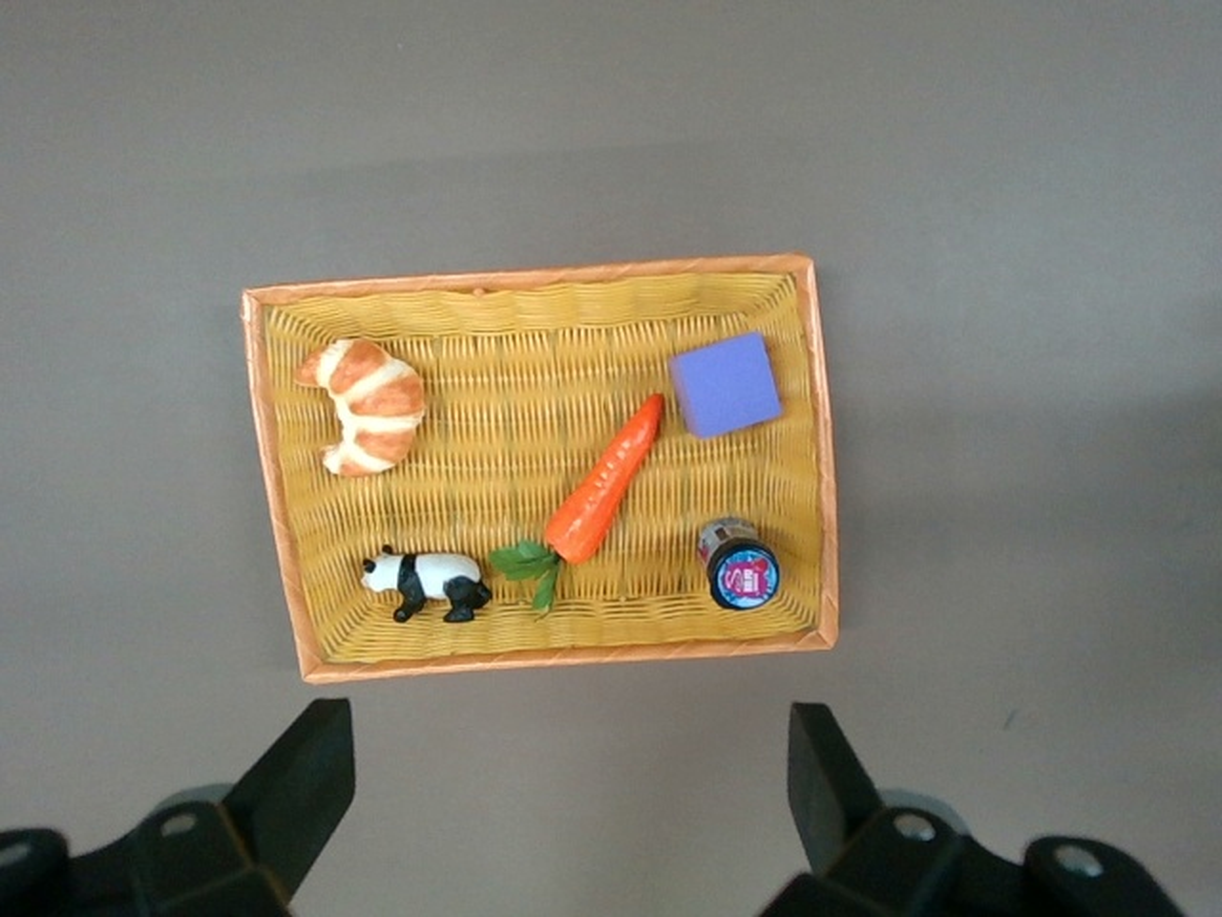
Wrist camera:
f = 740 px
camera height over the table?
Approximately 58 cm.
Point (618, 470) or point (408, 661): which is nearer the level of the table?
Point (618, 470).
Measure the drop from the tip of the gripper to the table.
Approximately 42 cm.
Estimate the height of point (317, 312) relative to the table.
Approximately 4 cm.
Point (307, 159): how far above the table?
Approximately 0 cm.
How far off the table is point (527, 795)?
Approximately 0 cm.
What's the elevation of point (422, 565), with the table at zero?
Approximately 3 cm.
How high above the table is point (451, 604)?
Approximately 3 cm.
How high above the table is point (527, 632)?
Approximately 4 cm.
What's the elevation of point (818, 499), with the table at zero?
Approximately 6 cm.
